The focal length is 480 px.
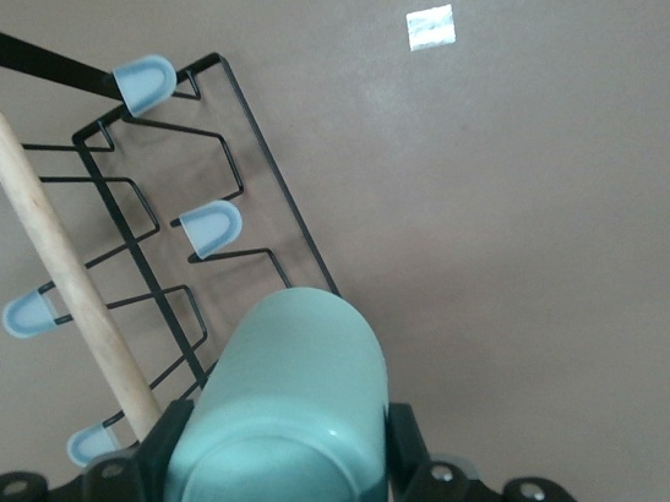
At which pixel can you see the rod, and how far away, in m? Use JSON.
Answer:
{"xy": [41, 213], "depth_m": 0.184}

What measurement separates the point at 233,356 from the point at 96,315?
7.4 cm

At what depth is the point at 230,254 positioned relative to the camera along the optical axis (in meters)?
0.352

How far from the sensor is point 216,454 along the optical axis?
4.61 inches

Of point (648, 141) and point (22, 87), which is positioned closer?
point (648, 141)

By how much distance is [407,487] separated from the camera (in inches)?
4.26

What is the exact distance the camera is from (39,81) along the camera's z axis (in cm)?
36.0

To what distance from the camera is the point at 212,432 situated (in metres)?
0.119

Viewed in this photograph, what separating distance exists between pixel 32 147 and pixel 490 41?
1.142 ft

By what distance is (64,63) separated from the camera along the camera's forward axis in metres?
0.241

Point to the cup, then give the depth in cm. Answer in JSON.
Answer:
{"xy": [286, 434], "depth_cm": 11.7}

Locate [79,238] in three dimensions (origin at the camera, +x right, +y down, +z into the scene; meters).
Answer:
(-0.208, -0.011, 0.379)

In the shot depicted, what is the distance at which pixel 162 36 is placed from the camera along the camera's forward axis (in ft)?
1.129

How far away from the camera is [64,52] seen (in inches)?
13.92

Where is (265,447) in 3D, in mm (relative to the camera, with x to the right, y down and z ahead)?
(-17, 49, 117)

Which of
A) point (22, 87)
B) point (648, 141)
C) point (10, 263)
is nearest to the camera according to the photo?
point (648, 141)

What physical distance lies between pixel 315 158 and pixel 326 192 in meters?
0.026

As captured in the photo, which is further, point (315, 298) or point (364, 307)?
point (364, 307)

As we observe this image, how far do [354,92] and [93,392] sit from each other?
32.8 centimetres
